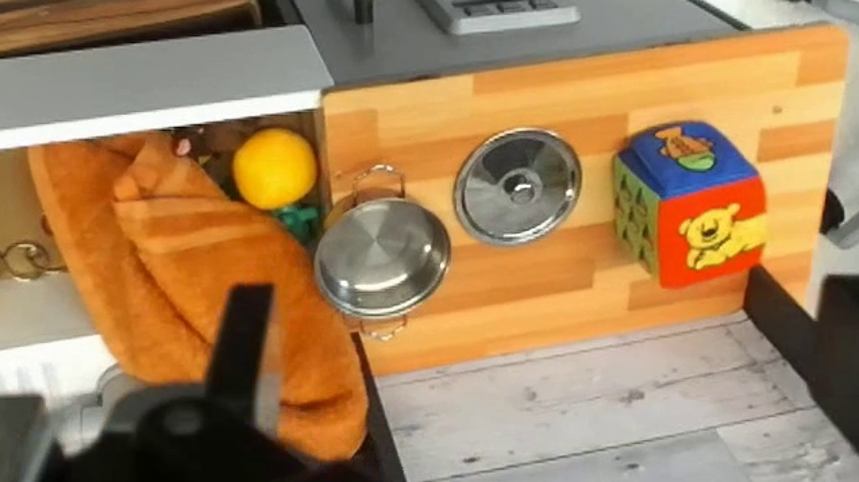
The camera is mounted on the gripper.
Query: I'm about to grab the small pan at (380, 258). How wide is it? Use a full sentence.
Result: The span of the small pan at (380, 258) from edge to edge is 9.2 centimetres.
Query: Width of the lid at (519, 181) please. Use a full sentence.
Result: The lid at (519, 181) is approximately 9.1 centimetres in width.
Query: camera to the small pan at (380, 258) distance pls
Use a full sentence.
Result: The estimated depth of the small pan at (380, 258) from the camera is 69.7 centimetres.
